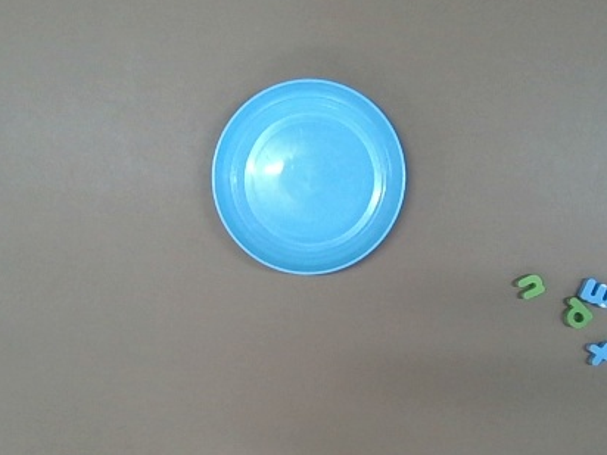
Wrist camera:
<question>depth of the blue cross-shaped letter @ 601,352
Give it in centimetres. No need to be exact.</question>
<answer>62 centimetres.</answer>
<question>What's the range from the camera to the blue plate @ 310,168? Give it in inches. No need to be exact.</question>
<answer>24 inches from the camera.</answer>
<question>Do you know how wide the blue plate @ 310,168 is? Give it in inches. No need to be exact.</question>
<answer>About 8 inches.</answer>
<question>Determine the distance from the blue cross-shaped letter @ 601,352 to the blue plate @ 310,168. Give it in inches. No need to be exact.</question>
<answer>Just about 15 inches.</answer>
